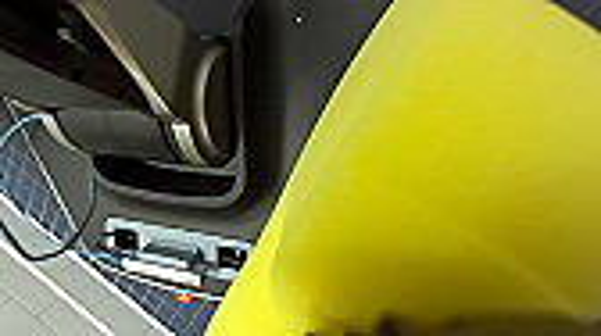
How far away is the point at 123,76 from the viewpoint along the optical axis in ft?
0.740

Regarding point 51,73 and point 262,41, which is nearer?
point 51,73

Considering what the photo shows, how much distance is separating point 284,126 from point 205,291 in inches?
9.09

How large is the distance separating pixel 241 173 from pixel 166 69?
0.407 ft

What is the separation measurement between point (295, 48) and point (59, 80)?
200 mm

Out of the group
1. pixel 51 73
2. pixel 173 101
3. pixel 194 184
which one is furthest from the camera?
pixel 194 184

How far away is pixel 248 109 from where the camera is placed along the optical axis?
331 millimetres

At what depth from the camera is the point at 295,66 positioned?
314 millimetres

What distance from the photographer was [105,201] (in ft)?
1.382

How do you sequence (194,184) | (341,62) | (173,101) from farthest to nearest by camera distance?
(194,184), (341,62), (173,101)

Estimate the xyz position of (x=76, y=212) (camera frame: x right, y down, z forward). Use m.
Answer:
(-0.307, 0.060, 0.443)

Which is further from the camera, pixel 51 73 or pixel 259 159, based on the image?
pixel 259 159

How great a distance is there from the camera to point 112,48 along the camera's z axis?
0.692ft

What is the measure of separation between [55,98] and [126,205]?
20.1 cm

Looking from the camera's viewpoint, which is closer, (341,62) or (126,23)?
(126,23)

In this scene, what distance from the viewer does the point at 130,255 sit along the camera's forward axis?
400mm

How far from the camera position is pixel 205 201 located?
344 millimetres

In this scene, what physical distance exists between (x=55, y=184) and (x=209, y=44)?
1.128 feet

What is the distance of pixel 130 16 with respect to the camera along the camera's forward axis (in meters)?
0.212

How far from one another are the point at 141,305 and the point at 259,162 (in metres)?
0.863

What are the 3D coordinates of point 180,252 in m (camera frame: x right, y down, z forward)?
(-0.137, 0.100, 0.384)

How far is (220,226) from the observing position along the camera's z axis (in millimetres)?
373

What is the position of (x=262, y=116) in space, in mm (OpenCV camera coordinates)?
(-31, -58, 331)
